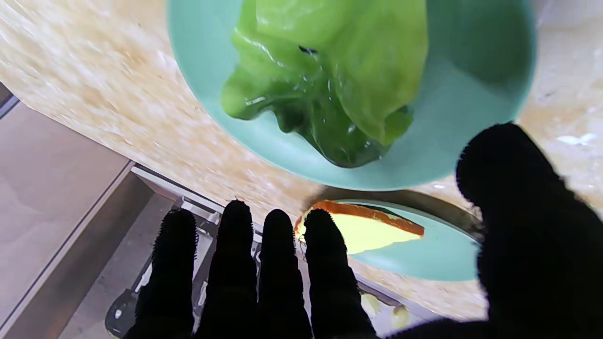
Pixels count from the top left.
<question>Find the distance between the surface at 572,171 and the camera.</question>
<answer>14.6 centimeters</answer>
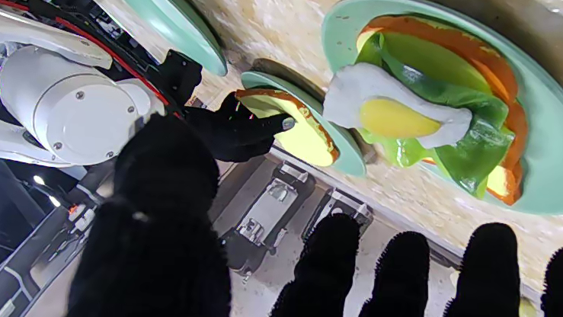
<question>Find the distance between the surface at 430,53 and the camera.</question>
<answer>19.1 centimeters</answer>
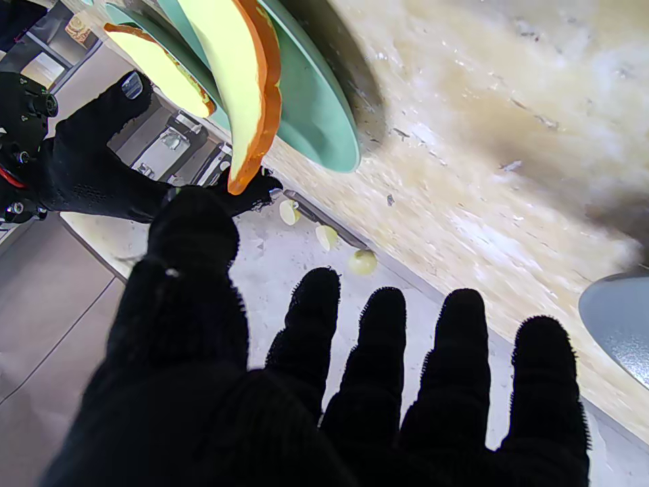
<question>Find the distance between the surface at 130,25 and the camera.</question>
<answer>42.7 centimeters</answer>
